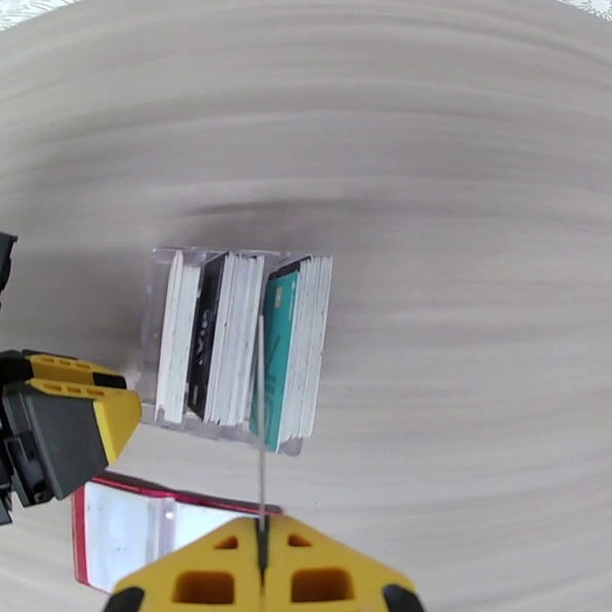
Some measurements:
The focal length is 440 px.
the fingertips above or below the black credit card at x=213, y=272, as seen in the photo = below
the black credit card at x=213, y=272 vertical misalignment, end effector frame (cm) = 0.5 up
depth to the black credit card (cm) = 22.1
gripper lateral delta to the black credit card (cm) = 3.0 to the left
